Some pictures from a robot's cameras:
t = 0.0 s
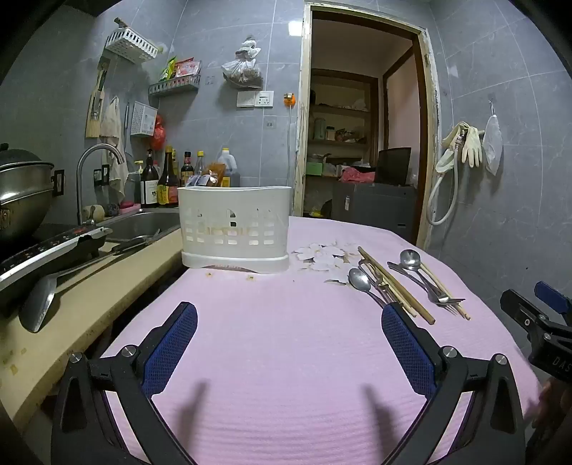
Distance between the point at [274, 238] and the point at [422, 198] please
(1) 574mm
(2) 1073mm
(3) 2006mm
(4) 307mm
(2) 1073mm
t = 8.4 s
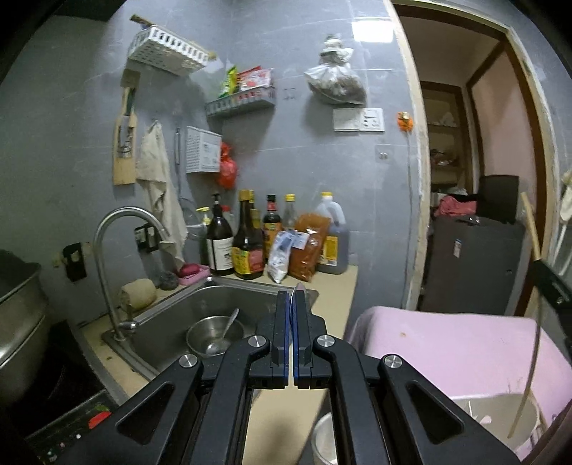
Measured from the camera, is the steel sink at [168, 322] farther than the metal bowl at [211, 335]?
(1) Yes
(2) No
(2) No
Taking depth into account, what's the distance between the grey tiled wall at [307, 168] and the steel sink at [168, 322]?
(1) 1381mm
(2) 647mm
(2) 647mm
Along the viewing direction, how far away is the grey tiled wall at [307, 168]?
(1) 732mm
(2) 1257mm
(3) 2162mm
(1) 732mm
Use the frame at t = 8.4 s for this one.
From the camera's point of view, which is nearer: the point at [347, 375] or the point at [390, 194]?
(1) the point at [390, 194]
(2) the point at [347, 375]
(2) the point at [347, 375]
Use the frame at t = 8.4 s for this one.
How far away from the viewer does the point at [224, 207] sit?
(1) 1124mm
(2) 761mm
(2) 761mm
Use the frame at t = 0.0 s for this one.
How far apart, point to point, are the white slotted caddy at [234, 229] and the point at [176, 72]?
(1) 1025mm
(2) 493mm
(1) 1025mm
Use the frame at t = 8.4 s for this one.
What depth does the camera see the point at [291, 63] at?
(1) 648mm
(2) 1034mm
(1) 648mm
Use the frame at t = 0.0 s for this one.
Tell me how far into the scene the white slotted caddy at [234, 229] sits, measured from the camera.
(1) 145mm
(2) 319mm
(2) 319mm
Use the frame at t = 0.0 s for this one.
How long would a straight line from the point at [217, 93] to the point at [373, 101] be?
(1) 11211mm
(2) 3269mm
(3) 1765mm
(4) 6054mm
(3) 1765mm
